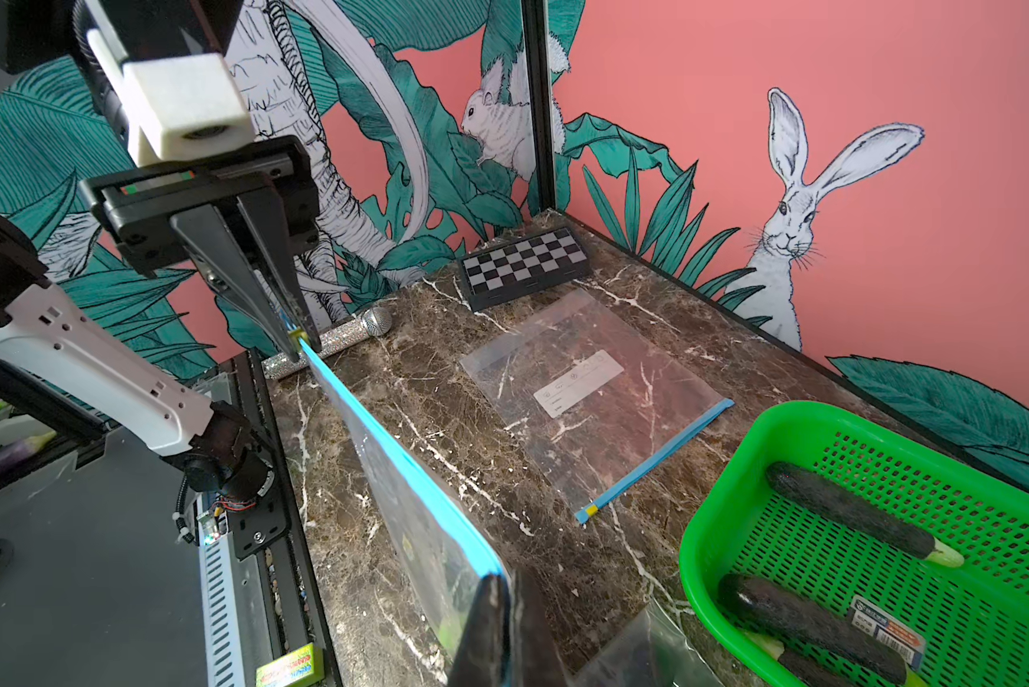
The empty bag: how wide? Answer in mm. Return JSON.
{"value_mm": 260}
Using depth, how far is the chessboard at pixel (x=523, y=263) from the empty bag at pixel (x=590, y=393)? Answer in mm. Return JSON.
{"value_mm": 291}
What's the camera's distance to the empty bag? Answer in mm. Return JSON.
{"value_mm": 599}
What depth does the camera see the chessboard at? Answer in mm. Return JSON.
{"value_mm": 763}
